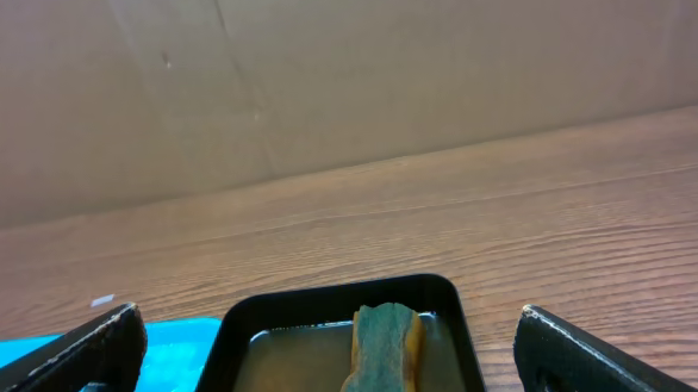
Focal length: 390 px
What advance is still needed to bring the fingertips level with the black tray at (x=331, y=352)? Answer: approx. 6.0 in
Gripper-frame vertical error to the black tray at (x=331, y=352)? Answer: down 7.1 in
